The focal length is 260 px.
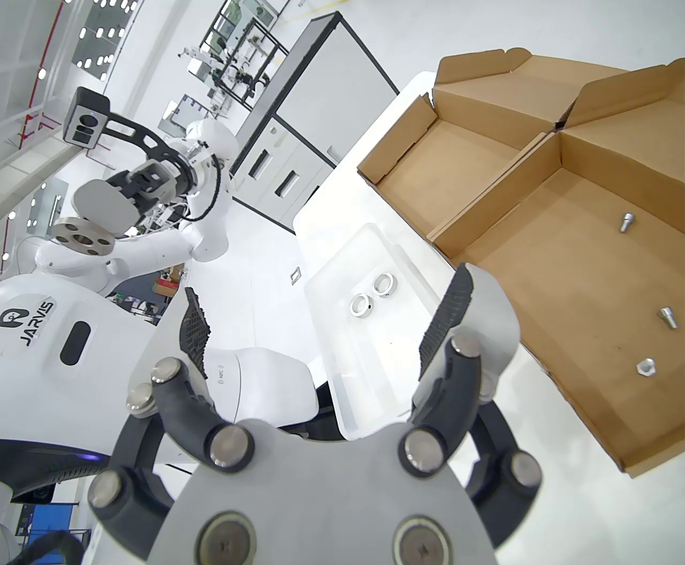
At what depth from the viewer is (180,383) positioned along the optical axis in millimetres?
75

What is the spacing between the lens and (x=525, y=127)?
360 millimetres

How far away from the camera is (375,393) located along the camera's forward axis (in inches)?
17.02

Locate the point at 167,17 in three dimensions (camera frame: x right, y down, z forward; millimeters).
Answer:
(-2773, -4538, 4153)

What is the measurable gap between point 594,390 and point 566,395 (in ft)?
0.087

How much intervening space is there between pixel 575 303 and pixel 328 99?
0.989 meters

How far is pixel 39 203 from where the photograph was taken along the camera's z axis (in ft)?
14.969

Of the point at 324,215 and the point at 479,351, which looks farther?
the point at 324,215

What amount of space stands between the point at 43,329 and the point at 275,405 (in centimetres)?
36.9

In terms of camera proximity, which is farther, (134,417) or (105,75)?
(105,75)

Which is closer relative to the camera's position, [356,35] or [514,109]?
[514,109]

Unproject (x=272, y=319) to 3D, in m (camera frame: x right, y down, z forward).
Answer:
(-0.486, 0.392, 2.266)

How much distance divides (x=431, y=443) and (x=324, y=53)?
1.090m

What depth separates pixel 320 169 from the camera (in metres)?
1.131

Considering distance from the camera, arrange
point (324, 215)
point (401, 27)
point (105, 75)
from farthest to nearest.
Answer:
point (105, 75), point (401, 27), point (324, 215)

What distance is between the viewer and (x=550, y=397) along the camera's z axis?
26.9 centimetres

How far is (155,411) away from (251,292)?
283.0 cm

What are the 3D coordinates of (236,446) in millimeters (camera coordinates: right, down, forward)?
(-20, 38, 56)

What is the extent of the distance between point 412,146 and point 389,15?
3382mm

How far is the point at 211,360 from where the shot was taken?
0.491 meters

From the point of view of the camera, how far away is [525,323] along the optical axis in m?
0.311

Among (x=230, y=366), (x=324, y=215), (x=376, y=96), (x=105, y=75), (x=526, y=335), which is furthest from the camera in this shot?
(x=105, y=75)

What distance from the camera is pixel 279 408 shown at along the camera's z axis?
499 millimetres
